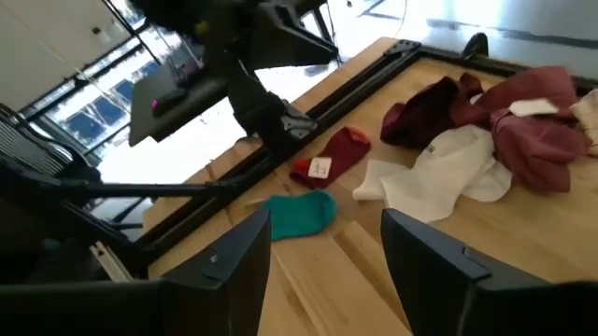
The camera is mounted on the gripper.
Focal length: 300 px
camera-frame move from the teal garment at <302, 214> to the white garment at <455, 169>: 8.2 in right, 3.0 in up and 4.0 in back
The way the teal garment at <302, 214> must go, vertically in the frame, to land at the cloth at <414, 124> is up.
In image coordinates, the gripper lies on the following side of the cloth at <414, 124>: left.
